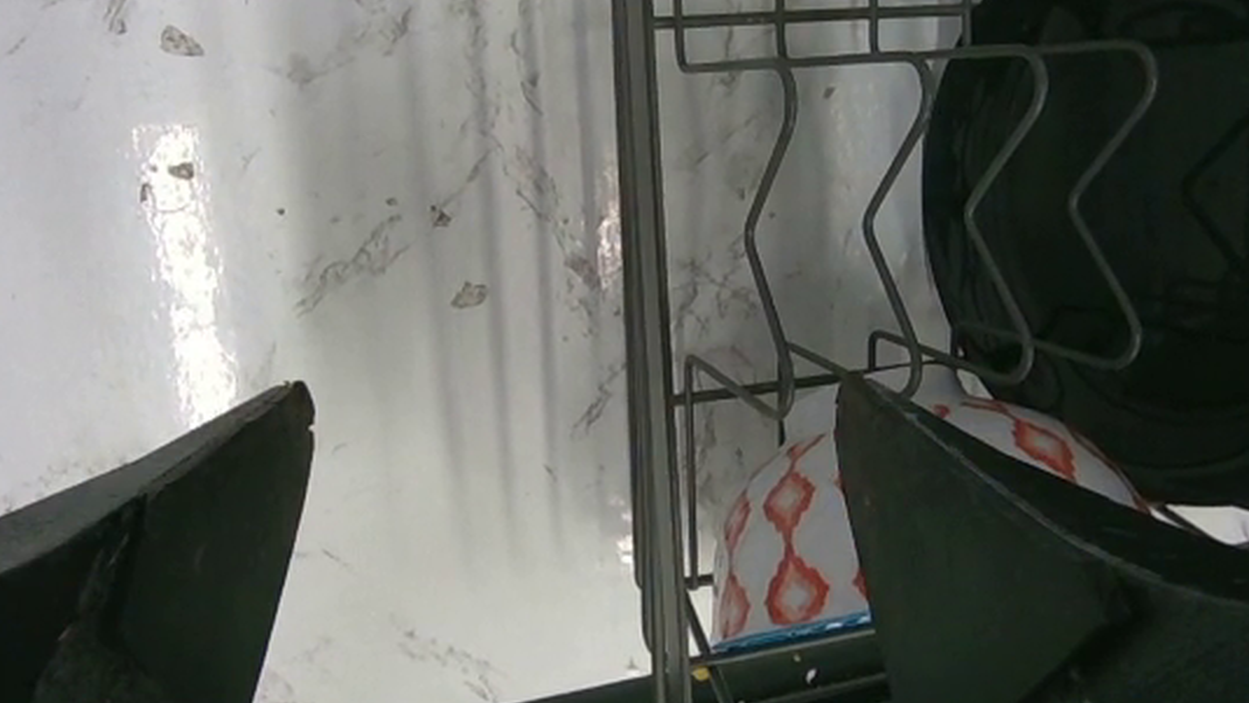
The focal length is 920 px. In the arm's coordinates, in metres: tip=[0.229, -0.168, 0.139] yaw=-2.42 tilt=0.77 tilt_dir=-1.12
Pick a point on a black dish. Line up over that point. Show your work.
Black dish: pixel (1198, 211)
Where the gripper would land: (471, 295)
Offset right in the image ≈ 0.170 m
Offset up in the image ≈ 0.026 m
Image right, in the arm's axes = (cos(yaw), sin(yaw)) = (cos(-2.42), sin(-2.42)) = (-0.751, -0.661)
Image up, in the arm's axes = (-sin(yaw), cos(yaw)) = (0.661, -0.751)
Move = offset right × image right + offset up × image up = 0.170 × (-0.751, -0.661) + 0.026 × (0.661, -0.751) = (-0.110, -0.132) m
Target = tip + move = (0.229, -0.168) + (-0.110, -0.132) = (0.119, -0.300) m
Length of the move = √((-0.110)² + (-0.132)²) = 0.172 m
Already lined up (within 0.02 m)? 0.172 ≥ 0.02, so no
